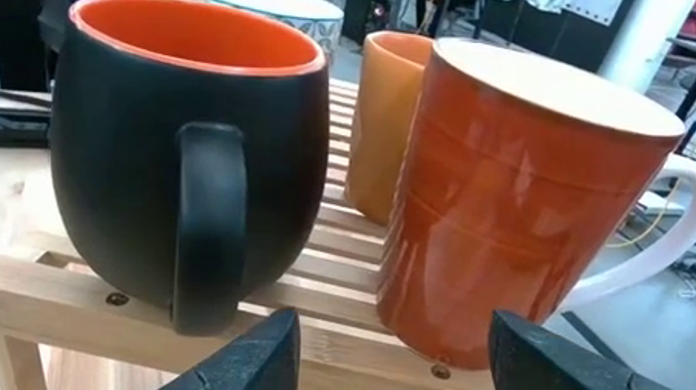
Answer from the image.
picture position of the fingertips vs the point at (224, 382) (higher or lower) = higher
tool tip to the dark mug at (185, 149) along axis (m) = 0.049
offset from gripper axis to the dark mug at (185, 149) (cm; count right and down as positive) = (-5.9, -3.1)
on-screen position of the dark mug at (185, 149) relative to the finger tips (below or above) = above
